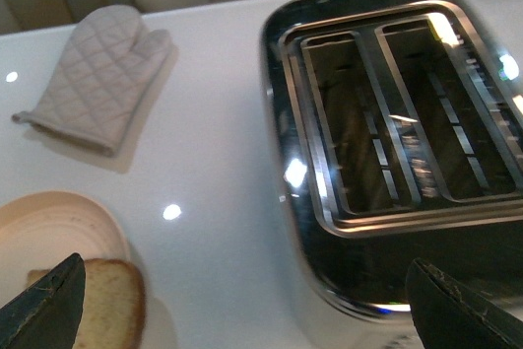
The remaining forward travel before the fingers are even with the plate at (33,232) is 276 mm.
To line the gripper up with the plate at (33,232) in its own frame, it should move 210 mm left and 198 mm down.
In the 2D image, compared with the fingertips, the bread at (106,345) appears lower.
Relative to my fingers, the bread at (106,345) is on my left.
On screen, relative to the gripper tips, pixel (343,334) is lower.
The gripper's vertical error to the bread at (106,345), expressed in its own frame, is 204 mm down.
